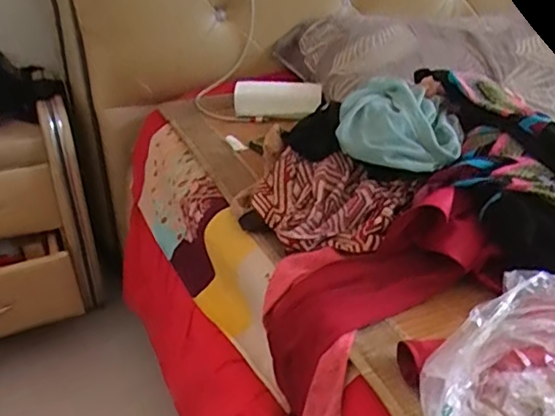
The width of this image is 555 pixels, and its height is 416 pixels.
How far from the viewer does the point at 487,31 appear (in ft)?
3.359

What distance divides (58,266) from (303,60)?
57.4 cm

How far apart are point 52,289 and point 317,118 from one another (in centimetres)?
61.8

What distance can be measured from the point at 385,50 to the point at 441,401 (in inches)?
27.50

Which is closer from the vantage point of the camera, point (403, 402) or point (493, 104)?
point (403, 402)

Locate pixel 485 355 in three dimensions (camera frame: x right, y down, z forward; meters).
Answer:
(0.166, 0.117, 0.463)

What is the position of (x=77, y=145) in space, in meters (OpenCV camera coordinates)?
(-0.376, -0.118, 1.092)

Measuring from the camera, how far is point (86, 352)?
45.42 inches

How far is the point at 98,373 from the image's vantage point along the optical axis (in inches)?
46.22

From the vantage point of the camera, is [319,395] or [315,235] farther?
[315,235]

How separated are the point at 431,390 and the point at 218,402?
0.339 meters

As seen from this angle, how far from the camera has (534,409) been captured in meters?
0.449

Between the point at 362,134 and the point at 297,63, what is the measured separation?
19.27 inches

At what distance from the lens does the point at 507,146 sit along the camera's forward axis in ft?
2.104

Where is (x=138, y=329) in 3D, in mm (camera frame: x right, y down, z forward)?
(-278, 243, 1157)

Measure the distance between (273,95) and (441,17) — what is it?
1.446ft

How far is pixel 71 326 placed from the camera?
3.715 feet

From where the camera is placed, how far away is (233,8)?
108.7 cm

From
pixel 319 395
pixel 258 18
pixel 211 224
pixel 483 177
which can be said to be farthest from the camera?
pixel 258 18

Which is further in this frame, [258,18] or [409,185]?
[258,18]

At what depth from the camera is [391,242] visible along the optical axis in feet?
1.978

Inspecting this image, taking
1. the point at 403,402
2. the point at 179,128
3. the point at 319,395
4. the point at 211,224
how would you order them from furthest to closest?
the point at 179,128 → the point at 211,224 → the point at 319,395 → the point at 403,402

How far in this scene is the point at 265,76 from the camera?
3.611ft
